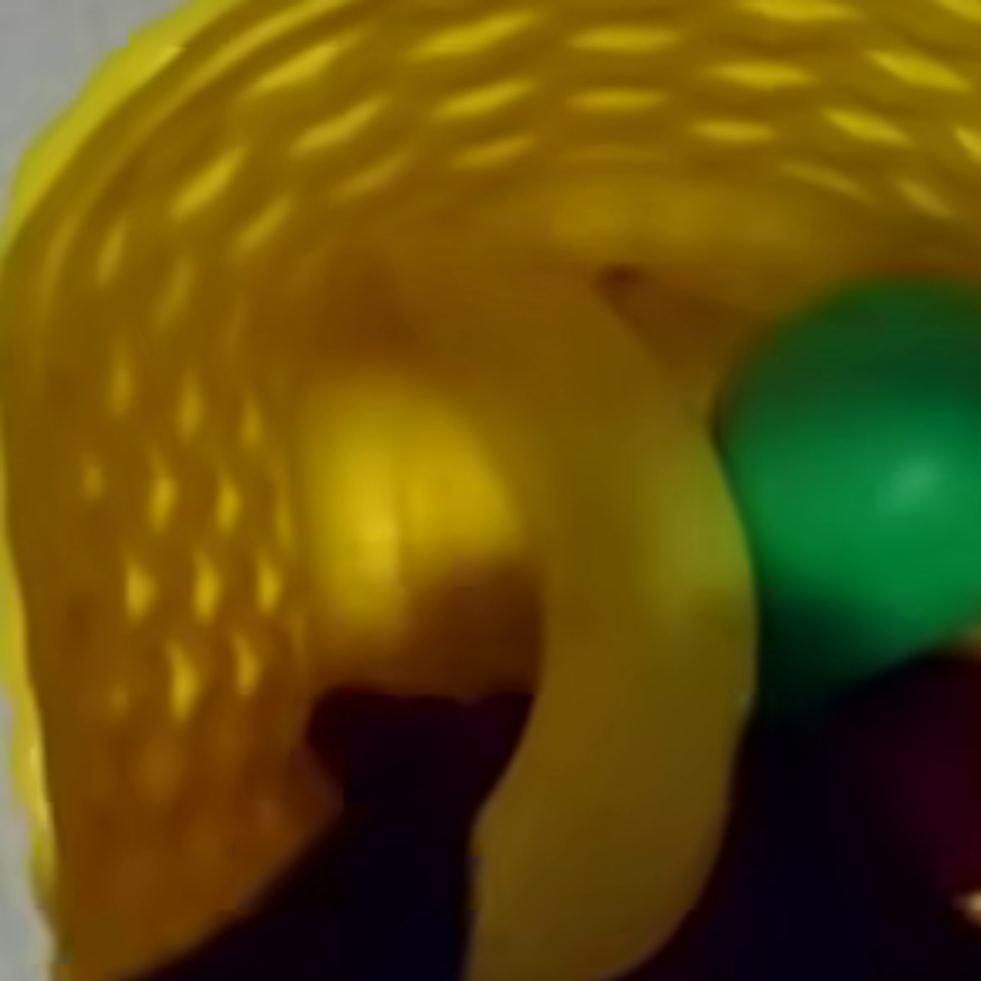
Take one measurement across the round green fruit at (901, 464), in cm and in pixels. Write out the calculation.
True size ≈ 5.9 cm
Edge pixels: (871, 281), (931, 647)
Size in pixels = √((931 − 871)² + (647 − 281)²) = 371 px
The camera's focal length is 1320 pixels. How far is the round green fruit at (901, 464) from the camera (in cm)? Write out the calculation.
Distance = focal length × true size / size in pixels = 1320 × 5.9 / 371 = 21.0 cm
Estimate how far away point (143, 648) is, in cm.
16.4
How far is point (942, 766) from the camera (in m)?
0.209
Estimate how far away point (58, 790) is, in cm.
14.1
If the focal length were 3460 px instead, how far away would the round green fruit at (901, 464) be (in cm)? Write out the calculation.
Distance = focal length × true size / size in pixels = 3460 × 5.9 / 371 = 55.0 cm
